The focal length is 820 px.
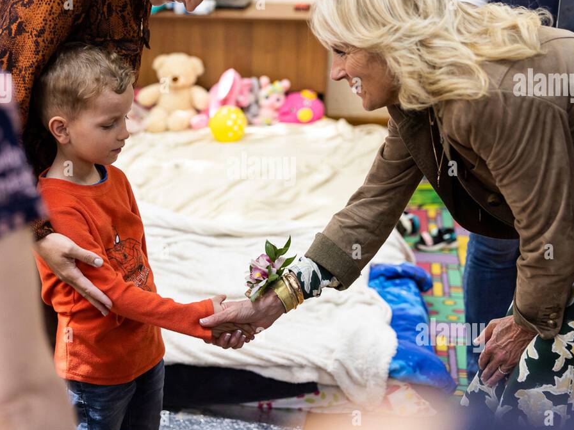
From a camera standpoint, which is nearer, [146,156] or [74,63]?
[74,63]

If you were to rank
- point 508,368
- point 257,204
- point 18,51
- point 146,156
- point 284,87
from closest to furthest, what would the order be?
point 18,51 < point 508,368 < point 257,204 < point 146,156 < point 284,87

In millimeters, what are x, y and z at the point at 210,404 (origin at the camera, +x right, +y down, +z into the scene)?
(-204, 505, 2191)

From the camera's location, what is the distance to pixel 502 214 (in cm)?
141

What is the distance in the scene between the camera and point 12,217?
0.65 m

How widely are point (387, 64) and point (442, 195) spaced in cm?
31

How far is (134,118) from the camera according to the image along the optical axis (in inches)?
163

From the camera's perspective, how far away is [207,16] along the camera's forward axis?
429 centimetres

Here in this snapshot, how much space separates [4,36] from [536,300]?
0.92 m

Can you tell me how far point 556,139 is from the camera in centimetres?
121

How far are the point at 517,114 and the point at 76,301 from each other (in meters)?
0.76

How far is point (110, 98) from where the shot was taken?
1.29 m

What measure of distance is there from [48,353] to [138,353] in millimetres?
713

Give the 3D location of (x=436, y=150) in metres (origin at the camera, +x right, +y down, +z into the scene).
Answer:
(0.25, -0.11, 1.39)

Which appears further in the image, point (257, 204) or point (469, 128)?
point (257, 204)

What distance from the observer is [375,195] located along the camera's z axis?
1576 mm

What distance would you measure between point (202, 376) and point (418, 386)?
0.57m

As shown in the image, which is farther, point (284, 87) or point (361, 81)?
point (284, 87)

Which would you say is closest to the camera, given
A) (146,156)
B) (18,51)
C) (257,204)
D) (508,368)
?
(18,51)

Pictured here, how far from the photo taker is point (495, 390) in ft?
4.84

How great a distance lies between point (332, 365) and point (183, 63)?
2.54 metres

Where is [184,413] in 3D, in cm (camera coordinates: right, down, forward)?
(-27, 53, 220)

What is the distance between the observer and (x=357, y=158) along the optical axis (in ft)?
12.2
